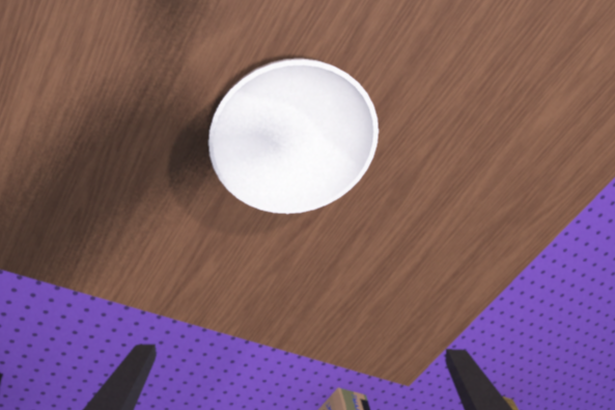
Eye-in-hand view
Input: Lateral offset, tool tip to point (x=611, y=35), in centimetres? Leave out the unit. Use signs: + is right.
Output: 25.4
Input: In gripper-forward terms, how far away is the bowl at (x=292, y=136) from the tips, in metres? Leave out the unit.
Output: 0.307
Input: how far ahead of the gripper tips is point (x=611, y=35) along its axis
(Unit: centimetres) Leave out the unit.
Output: 33.3
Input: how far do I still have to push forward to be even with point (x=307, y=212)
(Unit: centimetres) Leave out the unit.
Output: 33.7
